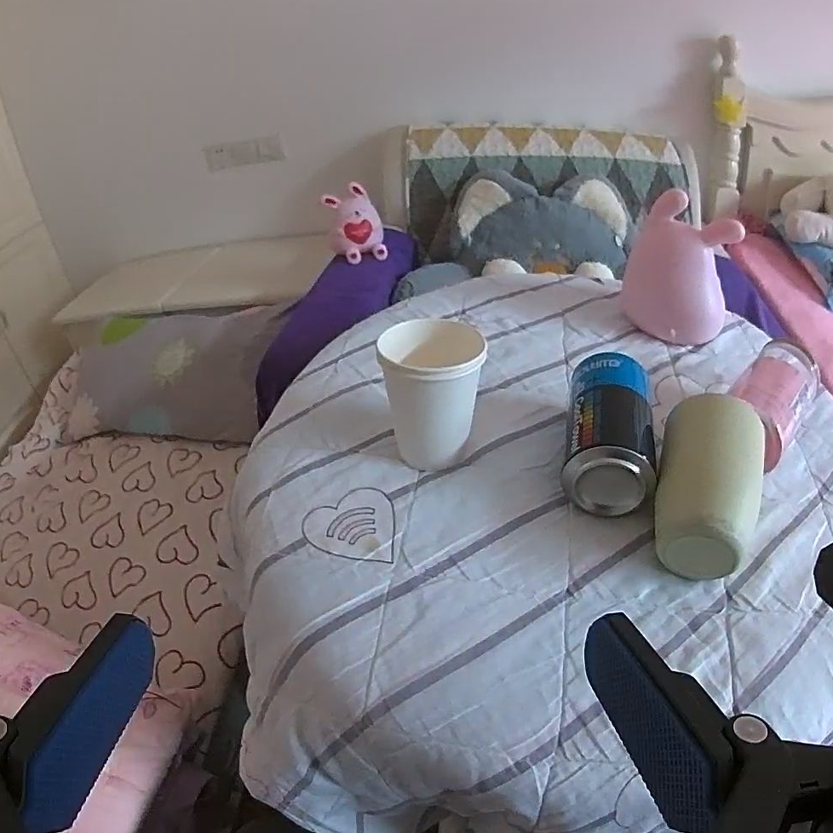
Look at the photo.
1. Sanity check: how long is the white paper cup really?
10.5 centimetres, roughly.
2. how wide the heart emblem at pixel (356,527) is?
About 6.2 centimetres across.
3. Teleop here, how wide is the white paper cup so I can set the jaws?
Probably around 5.9 centimetres.
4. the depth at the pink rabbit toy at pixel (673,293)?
Close to 42.2 centimetres.
